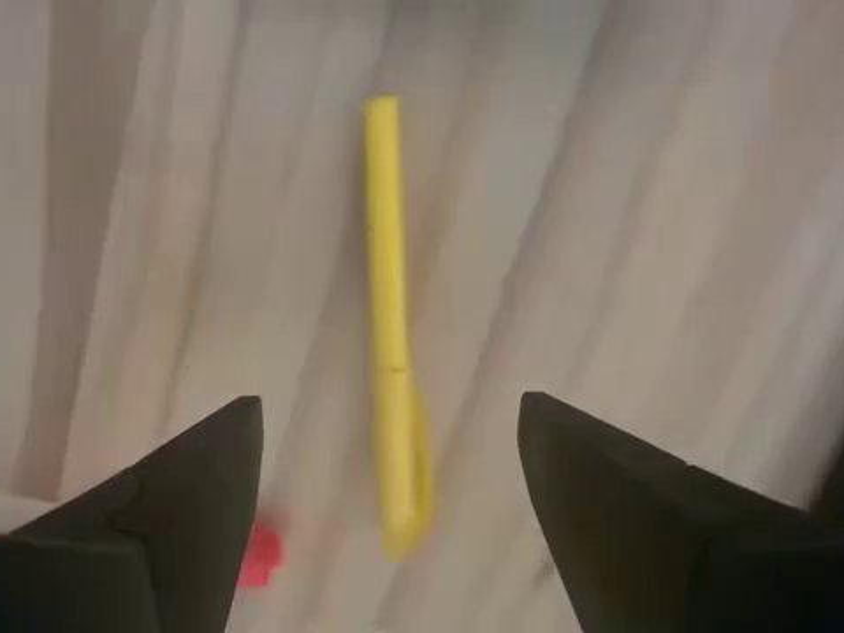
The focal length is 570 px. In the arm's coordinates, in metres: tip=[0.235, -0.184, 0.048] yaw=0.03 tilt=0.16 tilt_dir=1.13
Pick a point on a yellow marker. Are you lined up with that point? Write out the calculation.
Yellow marker: at (403, 463)
Spot straight below the gripper: (359, 334)
Offset right in the image ≈ 0.013 m
Offset up in the image ≈ -0.038 m
Image right, in the arm's axes = (cos(yaw), sin(yaw)) = (cos(0.03), sin(0.03)) = (1.000, 0.030)
Image up, in the arm's axes = (-sin(yaw), cos(yaw)) = (-0.030, 1.000)
Move = offset right * image right + offset up * image up = 0.013 * (1.000, 0.030) + (-0.038) * (-0.030, 1.000) = (0.014, -0.038) m
New position = tip + move = (0.235, -0.184) + (0.014, -0.038) = (0.249, -0.222) m
Length of the move = sqrt(0.014^2 + (-0.038)^2) = 0.040 m
Lined up (within 0.02 m)? 0.040 >= 0.02, so no
